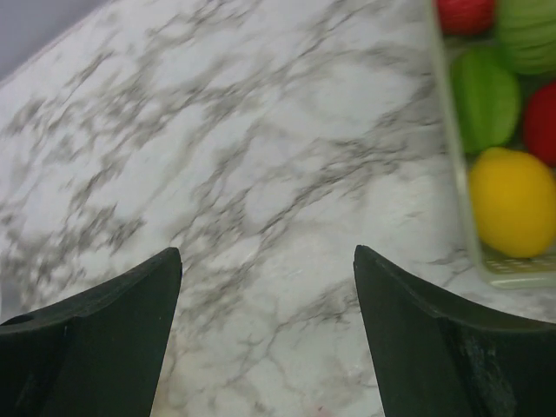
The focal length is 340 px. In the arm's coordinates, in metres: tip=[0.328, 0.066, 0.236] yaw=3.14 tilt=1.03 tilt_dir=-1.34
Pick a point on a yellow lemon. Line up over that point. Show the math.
Yellow lemon: pixel (512, 200)
Going straight down, the gripper lands at: (350, 251)
Error right in the image ≈ 0.133 m
Error up in the image ≈ 0.037 m
Image right, in the arm's axes = (cos(yaw), sin(yaw)) = (cos(3.14), sin(3.14)) = (-1.000, 0.002)
Image up, in the arm's axes = (-sin(yaw), cos(yaw)) = (-0.002, -1.000)
Move = error right · image right + error up · image up = 0.133 · (-1.000, 0.002) + 0.037 · (-0.002, -1.000) = (-0.133, -0.037) m
Target = tip + move = (0.328, 0.066) + (-0.133, -0.037) = (0.195, 0.029) m
Distance to move = √((-0.133)² + (-0.037)²) = 0.138 m
Already lined up (within 0.02 m)? 0.138 ≥ 0.02, so no
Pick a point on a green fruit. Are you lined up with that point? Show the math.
Green fruit: pixel (486, 100)
Going straight down, the gripper lands at: (350, 251)
Error right in the image ≈ 0.123 m
Error up in the image ≈ 0.119 m
Image right, in the arm's axes = (cos(yaw), sin(yaw)) = (cos(3.14), sin(3.14)) = (-1.000, 0.002)
Image up, in the arm's axes = (-sin(yaw), cos(yaw)) = (-0.002, -1.000)
Move = error right · image right + error up · image up = 0.123 · (-1.000, 0.002) + 0.119 · (-0.002, -1.000) = (-0.123, -0.119) m
Target = tip + move = (0.328, 0.066) + (-0.123, -0.119) = (0.205, -0.053) m
Distance to move = √((-0.123)² + (-0.119)²) = 0.171 m
Lined up (within 0.02 m)? 0.171 ≥ 0.02, so no
